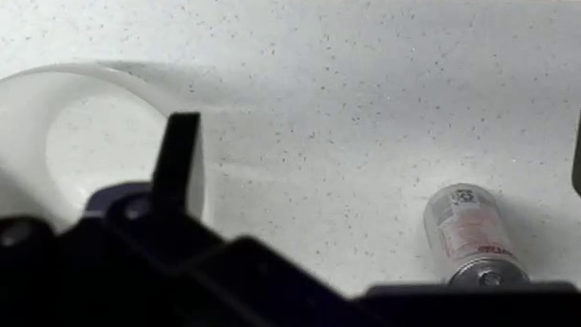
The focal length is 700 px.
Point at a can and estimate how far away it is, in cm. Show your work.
Location: (462, 219)
Opposite edges: (434, 256), (504, 226)
Size in the image = √((504 − 434)² + (256 − 226)²) = 76 px
Actual size ≈ 5.3 cm
Depth = focal length × actual size / size in the image = 700 × 5.3 / 76 = 48.8 cm
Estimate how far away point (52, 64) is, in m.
0.502
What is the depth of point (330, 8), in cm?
51.2
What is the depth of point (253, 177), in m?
0.553
